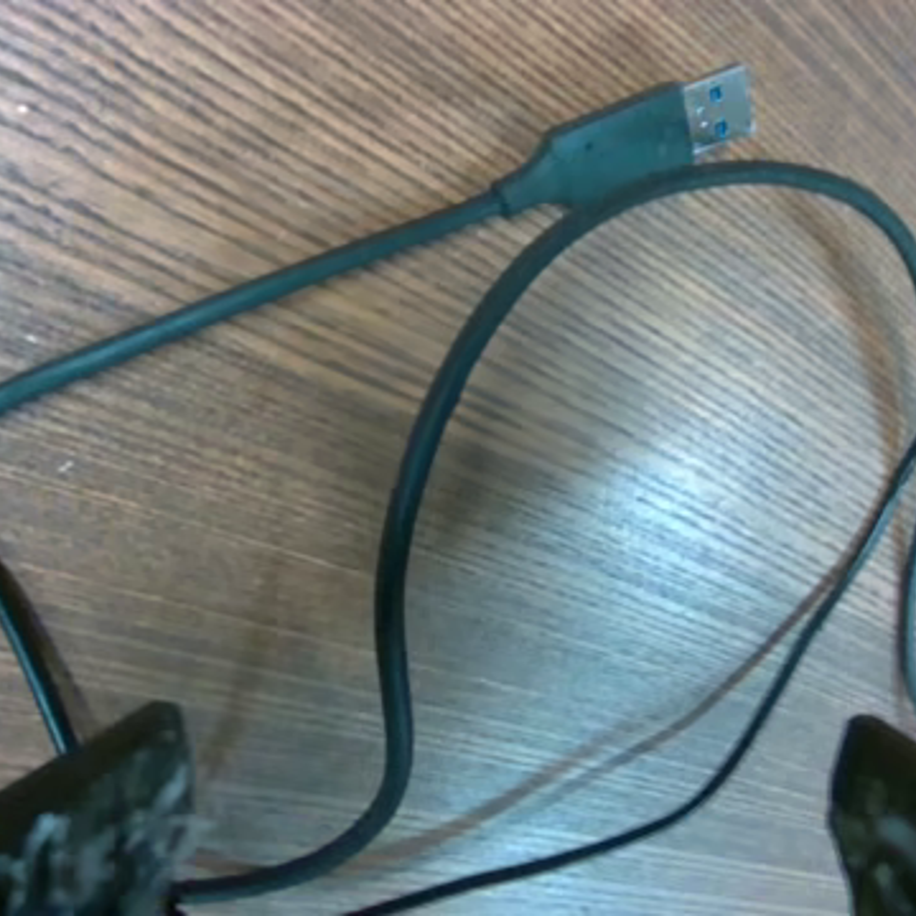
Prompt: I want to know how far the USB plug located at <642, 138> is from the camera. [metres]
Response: About 0.148 metres.

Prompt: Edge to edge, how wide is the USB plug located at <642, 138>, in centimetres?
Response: I'd put it at 1.3 centimetres.

